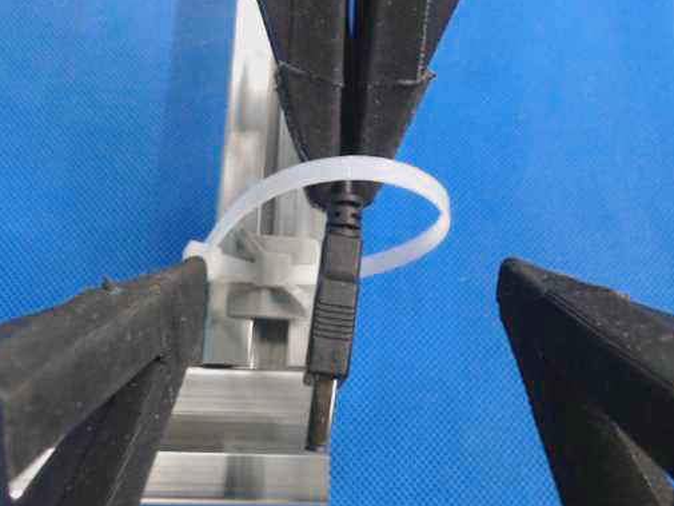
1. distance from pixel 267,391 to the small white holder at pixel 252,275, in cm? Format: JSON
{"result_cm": 2.6}
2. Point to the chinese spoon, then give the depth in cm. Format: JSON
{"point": null, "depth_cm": null}
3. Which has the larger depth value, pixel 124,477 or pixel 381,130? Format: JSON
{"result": "pixel 381,130"}
